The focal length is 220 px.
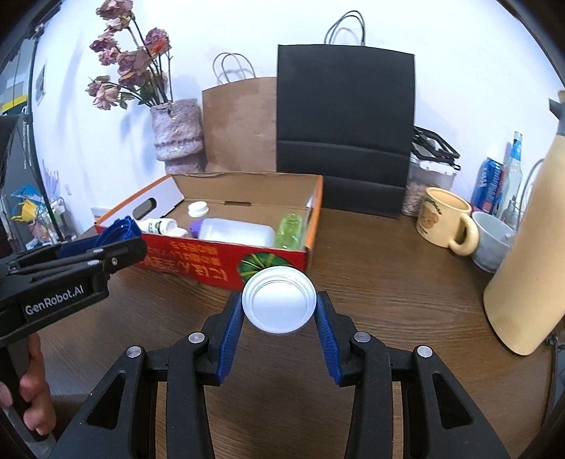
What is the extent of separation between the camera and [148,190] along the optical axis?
36.2 cm

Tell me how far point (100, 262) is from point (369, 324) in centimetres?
22.7

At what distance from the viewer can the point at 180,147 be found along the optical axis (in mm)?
442

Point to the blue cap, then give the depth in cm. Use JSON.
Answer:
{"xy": [120, 230], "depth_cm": 15.4}

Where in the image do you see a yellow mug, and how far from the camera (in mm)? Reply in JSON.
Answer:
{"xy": [445, 221], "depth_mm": 275}

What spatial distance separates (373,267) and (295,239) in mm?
111

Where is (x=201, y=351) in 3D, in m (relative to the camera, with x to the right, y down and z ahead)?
(-0.029, 0.041, 0.069)

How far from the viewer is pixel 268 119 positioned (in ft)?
1.319

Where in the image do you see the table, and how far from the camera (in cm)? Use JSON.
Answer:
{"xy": [388, 282], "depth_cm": 24.3}

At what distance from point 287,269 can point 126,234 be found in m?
0.143

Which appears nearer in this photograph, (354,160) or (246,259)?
(246,259)

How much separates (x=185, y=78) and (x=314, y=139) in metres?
0.421

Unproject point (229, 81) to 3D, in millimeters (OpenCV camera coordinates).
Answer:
(-123, -389, 418)

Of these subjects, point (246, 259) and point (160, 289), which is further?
point (160, 289)

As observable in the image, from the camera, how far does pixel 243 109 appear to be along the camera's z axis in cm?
40.3

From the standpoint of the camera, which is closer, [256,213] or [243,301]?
[243,301]

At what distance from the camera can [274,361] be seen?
6.68 inches

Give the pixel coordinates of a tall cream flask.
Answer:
(526, 265)

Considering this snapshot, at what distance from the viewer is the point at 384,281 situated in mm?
245

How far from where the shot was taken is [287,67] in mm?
299

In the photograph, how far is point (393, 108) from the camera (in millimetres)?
281
